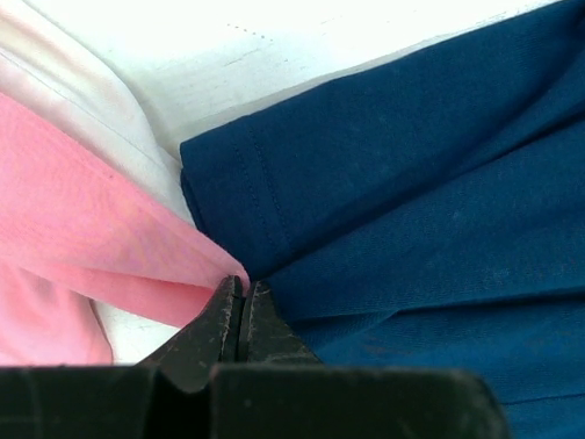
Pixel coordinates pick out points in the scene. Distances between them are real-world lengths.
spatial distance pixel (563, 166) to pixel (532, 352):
7cm
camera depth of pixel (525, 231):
15cm
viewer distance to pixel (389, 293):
16cm
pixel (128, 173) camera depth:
16cm
